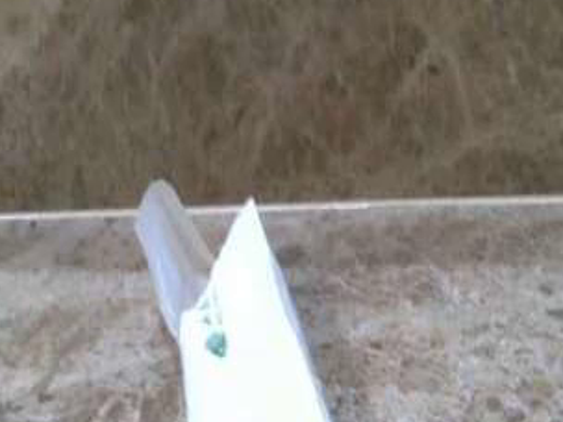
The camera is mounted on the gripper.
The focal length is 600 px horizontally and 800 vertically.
I need to know: is the spot at x=437, y=404 nearer the camera than the spot at x=37, y=284 is?
Answer: yes
Could you estimate how far the spot at x=413, y=86 is from the camera?
Answer: ~32.3 cm
How far off is the spot at x=437, y=404 from the spot at x=123, y=293?
Answer: ~17.5 cm
Determine whether the spot at x=123, y=293 is located at a distance greater than 70 cm from the camera.
Answer: no
What's the range from the camera to the spot at x=354, y=154?
Answer: ~34.3 cm
is the camera less than 50 cm away from the spot at x=408, y=124
Answer: yes
Say the depth of the spot at x=323, y=248.
Answer: ~32.8 cm
